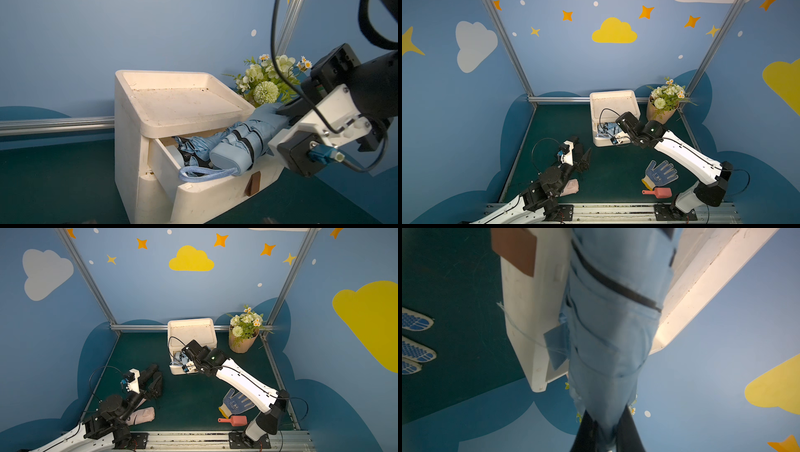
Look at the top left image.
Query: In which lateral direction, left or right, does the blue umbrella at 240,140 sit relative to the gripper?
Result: right
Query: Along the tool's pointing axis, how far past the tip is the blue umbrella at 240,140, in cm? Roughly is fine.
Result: roughly 14 cm
